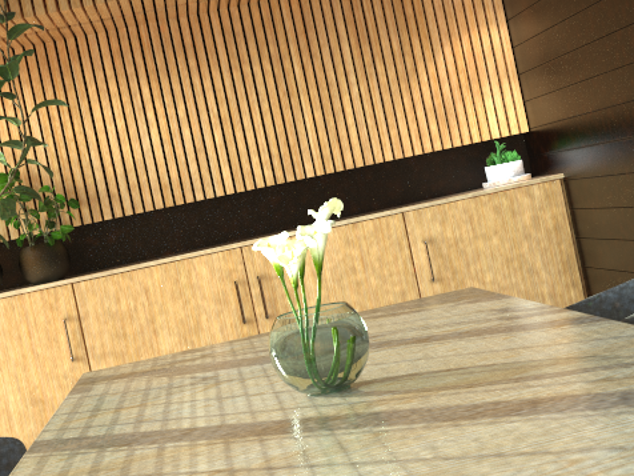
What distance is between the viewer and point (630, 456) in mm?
2090

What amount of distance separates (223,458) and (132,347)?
5821 millimetres

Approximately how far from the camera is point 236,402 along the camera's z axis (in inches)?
142

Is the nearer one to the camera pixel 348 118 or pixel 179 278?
pixel 179 278

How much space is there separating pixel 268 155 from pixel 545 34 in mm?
2302

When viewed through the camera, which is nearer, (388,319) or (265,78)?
(388,319)

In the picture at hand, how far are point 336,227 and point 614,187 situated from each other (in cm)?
203

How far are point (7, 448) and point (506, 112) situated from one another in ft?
19.3

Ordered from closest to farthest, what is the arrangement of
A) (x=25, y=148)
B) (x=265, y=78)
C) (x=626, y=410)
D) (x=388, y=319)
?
(x=626, y=410) → (x=388, y=319) → (x=25, y=148) → (x=265, y=78)

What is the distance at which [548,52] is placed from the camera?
28.1ft

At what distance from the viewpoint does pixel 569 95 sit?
832 centimetres

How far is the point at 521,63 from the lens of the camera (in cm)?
926

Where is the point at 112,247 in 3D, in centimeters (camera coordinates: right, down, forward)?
(-161, 7, 930)

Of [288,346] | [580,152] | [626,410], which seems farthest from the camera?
[580,152]

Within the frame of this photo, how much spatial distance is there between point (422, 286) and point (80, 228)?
272 centimetres

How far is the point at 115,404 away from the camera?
4093mm

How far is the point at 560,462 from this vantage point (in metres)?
2.15

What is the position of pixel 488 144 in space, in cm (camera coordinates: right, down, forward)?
(139, -76, 960)

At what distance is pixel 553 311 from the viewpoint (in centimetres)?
411

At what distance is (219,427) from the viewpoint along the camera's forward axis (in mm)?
3233

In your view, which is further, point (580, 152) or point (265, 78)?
point (265, 78)

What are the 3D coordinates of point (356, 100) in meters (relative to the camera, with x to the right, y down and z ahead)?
(0.31, -1.08, 9.28)

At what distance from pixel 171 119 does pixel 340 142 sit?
1.34 meters
